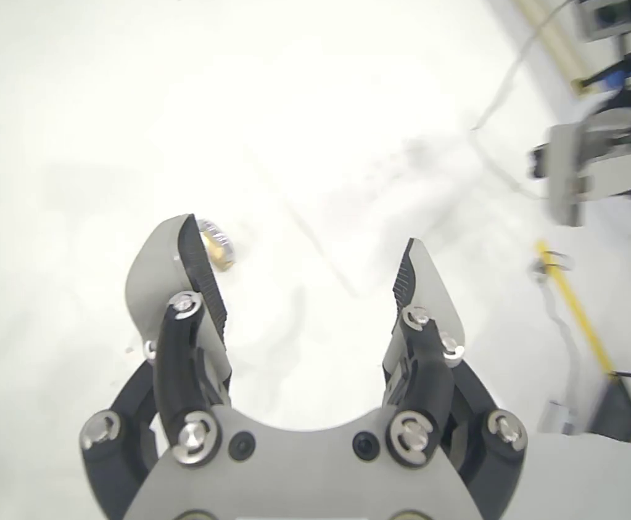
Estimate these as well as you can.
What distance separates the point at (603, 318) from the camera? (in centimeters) 56.8 centimeters
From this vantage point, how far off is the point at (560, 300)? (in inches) 19.6 inches
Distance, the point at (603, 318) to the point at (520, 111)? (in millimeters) 441 millimeters
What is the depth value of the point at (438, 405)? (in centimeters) 7.1 centimeters
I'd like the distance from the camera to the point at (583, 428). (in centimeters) 49.1 centimeters
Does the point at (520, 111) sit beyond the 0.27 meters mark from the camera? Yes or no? Yes
